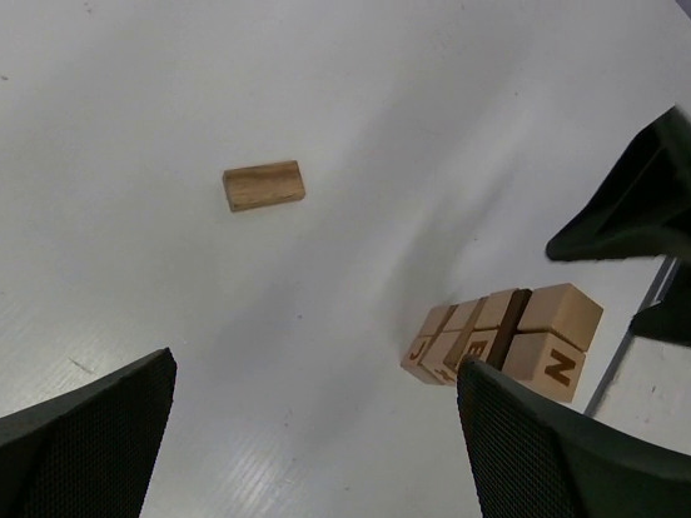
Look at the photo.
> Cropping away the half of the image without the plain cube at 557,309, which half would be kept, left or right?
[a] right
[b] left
[a]
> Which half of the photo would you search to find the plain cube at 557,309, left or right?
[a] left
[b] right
[b]
